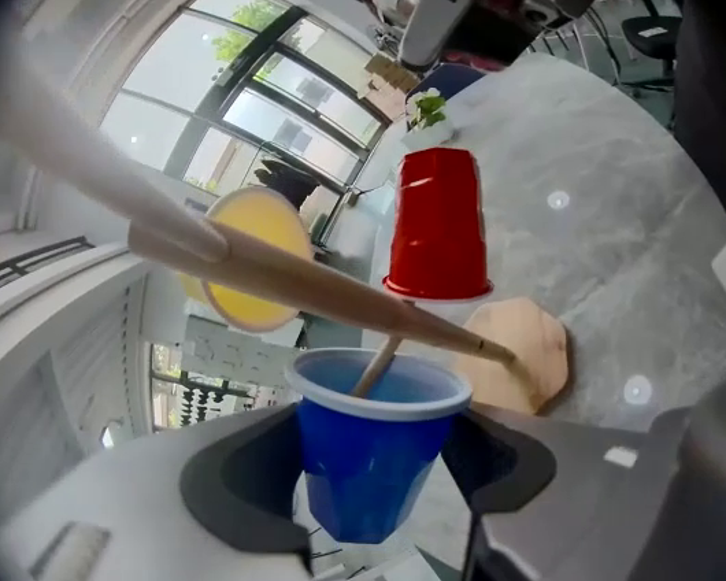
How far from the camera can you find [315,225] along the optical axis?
345.0cm

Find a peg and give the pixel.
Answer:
[380, 362]

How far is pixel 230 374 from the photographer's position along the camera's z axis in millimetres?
2762

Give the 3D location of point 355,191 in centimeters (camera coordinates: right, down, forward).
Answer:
(-12.9, -155.6, 308.0)

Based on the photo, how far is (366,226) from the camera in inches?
96.38

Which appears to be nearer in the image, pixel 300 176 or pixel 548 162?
pixel 548 162

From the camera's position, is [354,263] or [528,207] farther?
[354,263]

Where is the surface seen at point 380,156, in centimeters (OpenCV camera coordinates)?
(24.6, -210.6, 294.5)

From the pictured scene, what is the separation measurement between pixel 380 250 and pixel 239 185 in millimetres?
3177

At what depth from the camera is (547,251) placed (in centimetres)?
21.8

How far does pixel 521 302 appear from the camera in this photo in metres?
0.222

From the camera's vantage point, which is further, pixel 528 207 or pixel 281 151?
pixel 281 151

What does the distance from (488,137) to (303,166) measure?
10.803ft

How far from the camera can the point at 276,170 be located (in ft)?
8.090

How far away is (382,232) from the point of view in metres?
0.580

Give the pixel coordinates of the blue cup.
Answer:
[377,436]

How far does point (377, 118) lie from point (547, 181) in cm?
409.3

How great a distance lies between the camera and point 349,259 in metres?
2.494

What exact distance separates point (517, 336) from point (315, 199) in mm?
3603
